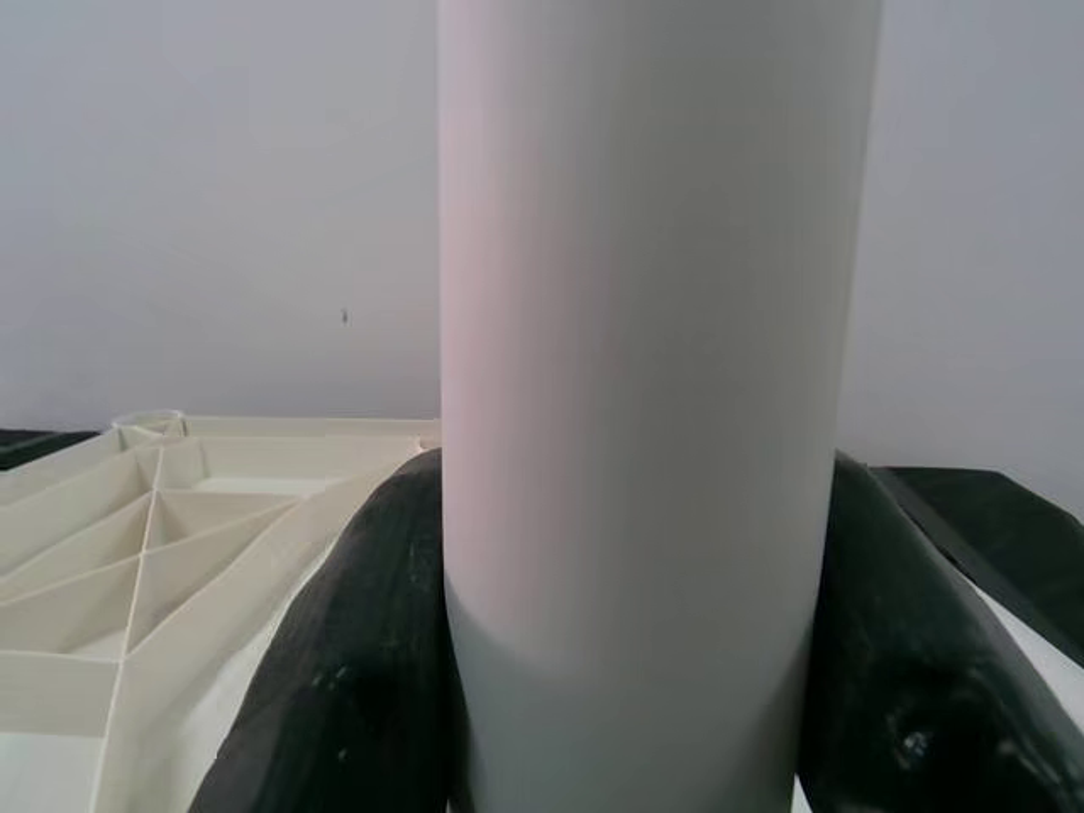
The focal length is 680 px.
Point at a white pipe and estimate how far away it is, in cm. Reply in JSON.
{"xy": [652, 156], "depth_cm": 5.4}
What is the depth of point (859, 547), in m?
0.064
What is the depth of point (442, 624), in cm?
6.5
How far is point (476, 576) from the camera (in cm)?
6.2
